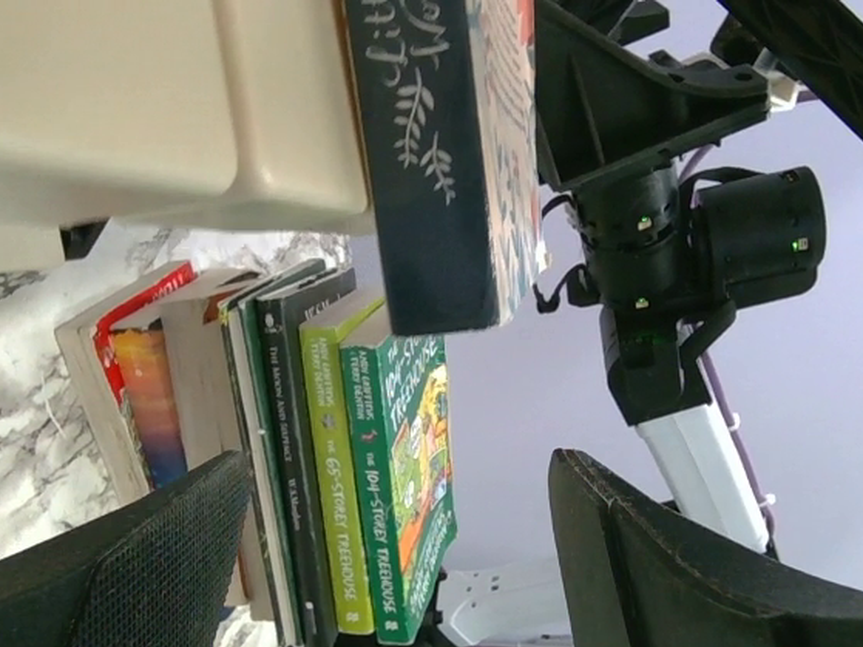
Give me the depth of the floral book seen at (439, 53). [centimetres] Tell me briefly.
Answer:
It's about 10.9 cm away.
please estimate depth for the dark green book seen at (289, 304)
[centimetres] Tell me briefly.
Answer:
Maybe 36.1 cm.
What direction, left or right, puts the gripper in line with the dark green book seen at (289, 304)? Tell me briefly.
Answer:
The dark green book seen at (289, 304)? left.
L/R offset to the floral book seen at (439, 53) from the tips? [centimetres] Tell me briefly.
Answer:
Estimate: 0.9 cm right.
